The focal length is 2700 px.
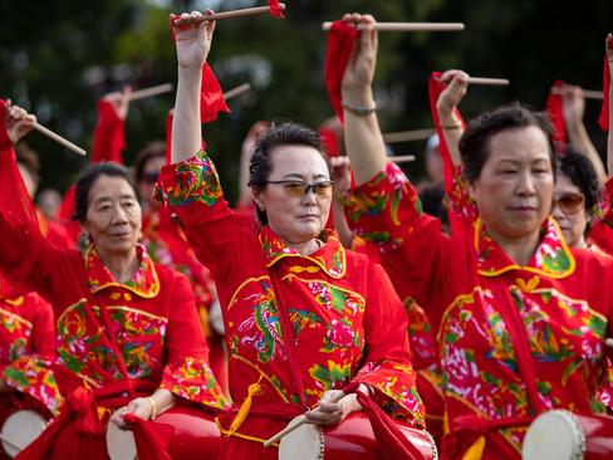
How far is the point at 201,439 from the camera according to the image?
1039cm

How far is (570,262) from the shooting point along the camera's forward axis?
25.0 feet

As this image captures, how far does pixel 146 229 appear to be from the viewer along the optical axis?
625 inches

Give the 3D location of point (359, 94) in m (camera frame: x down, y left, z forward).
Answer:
(-0.40, -0.16, 8.02)

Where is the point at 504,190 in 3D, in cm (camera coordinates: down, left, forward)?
(-11, -55, 752)

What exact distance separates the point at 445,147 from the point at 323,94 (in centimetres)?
1813

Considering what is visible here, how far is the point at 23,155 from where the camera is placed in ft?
55.5

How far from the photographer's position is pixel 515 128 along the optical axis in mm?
7668

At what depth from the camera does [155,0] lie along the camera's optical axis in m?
37.8

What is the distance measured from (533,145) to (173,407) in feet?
10.7

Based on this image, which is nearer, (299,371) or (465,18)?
(299,371)

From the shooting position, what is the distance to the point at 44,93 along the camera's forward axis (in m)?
28.6

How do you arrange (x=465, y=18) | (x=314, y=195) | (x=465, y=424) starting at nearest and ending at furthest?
1. (x=465, y=424)
2. (x=314, y=195)
3. (x=465, y=18)

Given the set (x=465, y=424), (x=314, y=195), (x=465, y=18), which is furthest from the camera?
(x=465, y=18)

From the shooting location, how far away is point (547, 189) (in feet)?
24.8

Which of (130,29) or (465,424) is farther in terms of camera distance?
(130,29)

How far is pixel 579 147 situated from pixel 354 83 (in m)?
6.75

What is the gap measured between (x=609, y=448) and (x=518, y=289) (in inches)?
29.7

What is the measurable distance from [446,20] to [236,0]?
2.47 metres

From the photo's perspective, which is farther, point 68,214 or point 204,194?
point 68,214

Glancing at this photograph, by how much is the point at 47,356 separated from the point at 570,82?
54.8ft

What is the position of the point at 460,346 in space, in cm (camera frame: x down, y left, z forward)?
(33, -43, 757)

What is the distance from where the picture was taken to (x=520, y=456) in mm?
7305
